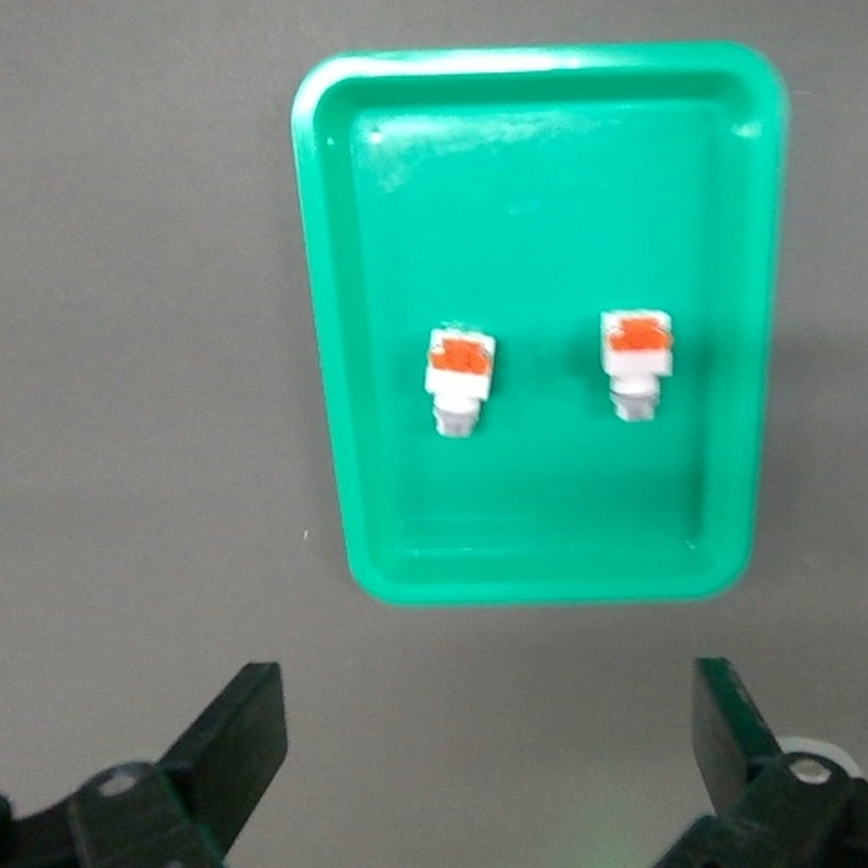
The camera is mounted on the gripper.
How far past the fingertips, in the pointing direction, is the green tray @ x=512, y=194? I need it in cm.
about 26.4 centimetres
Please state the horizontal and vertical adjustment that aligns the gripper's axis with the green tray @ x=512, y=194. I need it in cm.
0.3 centimetres left, then 18.5 centimetres up
